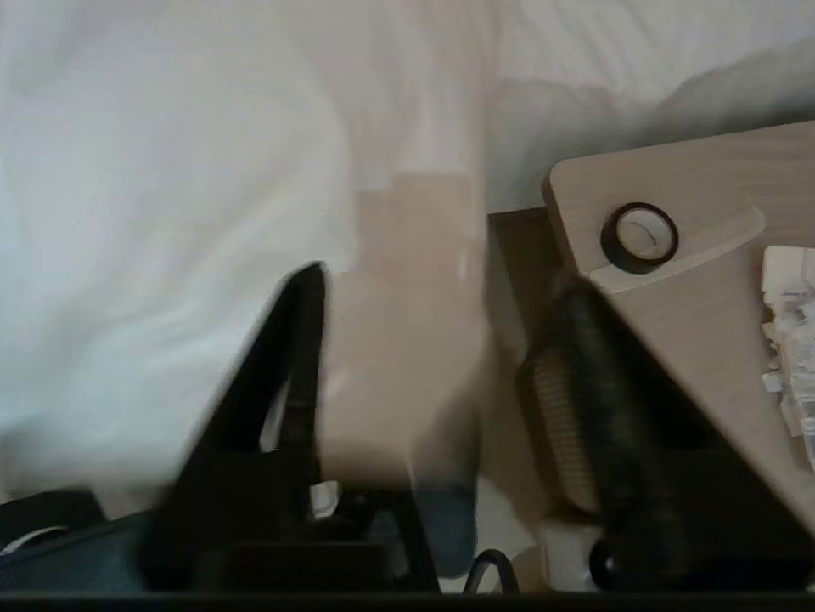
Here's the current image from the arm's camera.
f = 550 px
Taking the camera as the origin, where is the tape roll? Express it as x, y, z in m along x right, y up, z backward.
(0.189, 0.058, -0.429)
